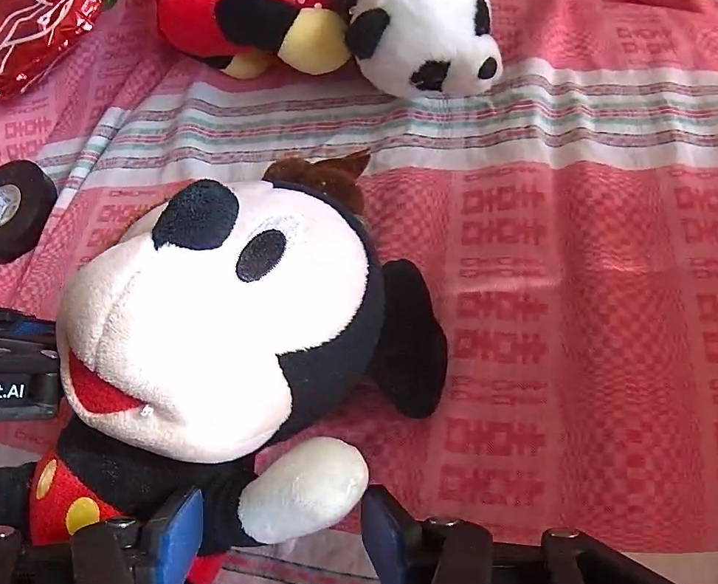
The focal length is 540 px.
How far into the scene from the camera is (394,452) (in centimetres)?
19.9

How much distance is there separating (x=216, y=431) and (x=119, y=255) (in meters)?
0.05

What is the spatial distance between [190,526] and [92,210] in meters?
0.27

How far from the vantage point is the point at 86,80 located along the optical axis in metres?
0.38

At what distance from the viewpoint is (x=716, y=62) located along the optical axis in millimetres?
262

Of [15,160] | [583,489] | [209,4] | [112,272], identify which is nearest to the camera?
[112,272]

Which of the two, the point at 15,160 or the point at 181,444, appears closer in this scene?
the point at 181,444

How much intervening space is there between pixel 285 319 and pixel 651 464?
13.9 centimetres

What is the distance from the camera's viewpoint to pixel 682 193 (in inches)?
8.75

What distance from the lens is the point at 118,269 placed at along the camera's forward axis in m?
0.12

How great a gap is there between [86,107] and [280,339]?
35.2 centimetres

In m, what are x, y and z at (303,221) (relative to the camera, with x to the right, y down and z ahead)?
(-0.014, -0.019, 0.145)

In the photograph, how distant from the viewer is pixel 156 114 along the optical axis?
34.5 centimetres

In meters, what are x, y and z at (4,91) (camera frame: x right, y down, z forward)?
(-0.230, -0.144, 0.300)

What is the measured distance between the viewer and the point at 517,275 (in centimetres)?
22.6

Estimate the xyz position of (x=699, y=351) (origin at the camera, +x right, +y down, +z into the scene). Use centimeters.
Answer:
(13.4, 1.8, 18.6)

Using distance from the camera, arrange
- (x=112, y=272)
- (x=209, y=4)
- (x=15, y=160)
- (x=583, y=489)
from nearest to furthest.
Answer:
(x=112, y=272) < (x=583, y=489) < (x=209, y=4) < (x=15, y=160)

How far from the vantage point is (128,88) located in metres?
0.35

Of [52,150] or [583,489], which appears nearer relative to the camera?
[583,489]

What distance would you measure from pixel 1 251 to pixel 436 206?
28.6 cm

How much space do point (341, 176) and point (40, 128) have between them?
274 millimetres

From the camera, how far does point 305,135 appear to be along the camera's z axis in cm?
30.4

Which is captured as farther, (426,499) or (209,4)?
(209,4)
